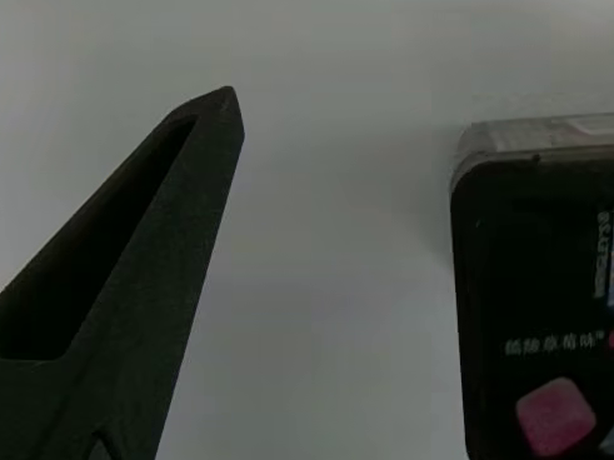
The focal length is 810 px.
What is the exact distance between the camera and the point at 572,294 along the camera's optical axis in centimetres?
9.6

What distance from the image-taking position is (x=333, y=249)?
0.186m

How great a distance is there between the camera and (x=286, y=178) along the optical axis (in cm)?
18.5

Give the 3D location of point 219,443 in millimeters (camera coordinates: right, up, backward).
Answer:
(-19, -49, -201)

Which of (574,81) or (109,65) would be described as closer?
(574,81)

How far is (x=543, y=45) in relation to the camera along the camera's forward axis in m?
0.168

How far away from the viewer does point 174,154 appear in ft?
0.355

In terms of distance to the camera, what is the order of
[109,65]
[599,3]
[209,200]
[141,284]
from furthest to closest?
1. [109,65]
2. [599,3]
3. [209,200]
4. [141,284]

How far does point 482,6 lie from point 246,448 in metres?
0.114

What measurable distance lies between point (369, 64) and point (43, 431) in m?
0.121

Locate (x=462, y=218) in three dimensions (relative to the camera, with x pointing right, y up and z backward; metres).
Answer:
(0.019, 0.001, -0.098)

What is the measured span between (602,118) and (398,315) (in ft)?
0.210

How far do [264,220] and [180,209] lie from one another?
8.7 centimetres

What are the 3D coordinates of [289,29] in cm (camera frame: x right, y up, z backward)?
(-0.3, 4.4, -17.9)

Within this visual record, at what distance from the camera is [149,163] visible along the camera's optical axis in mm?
105

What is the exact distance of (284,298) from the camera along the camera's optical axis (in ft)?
0.625

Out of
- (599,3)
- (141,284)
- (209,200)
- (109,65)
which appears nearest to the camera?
(141,284)

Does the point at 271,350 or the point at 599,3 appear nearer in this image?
the point at 599,3

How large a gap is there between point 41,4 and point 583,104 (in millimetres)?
121

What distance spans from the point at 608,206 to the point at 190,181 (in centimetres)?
5.1

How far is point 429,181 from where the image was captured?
0.586ft

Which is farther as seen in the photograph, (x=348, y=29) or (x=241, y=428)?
(x=241, y=428)

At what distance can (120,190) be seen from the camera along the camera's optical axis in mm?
101
